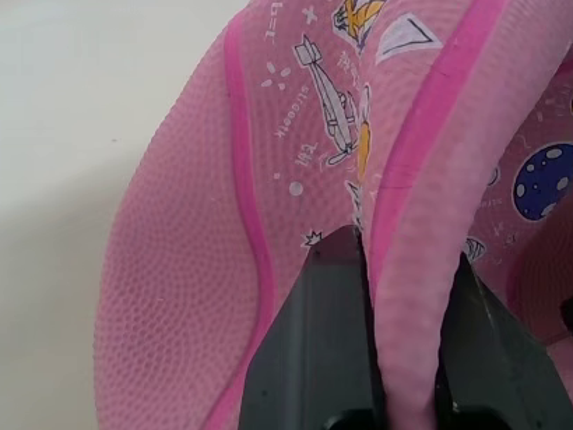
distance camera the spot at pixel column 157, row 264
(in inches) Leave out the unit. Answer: 5.3
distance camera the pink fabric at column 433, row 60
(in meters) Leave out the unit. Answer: 0.069
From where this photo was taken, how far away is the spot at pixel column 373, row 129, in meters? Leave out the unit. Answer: 0.071
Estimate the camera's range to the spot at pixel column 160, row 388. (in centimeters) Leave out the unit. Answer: 12.3
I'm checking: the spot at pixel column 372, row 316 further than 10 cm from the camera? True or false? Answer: False
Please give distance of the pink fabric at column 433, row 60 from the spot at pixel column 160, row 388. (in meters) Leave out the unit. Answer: 0.092
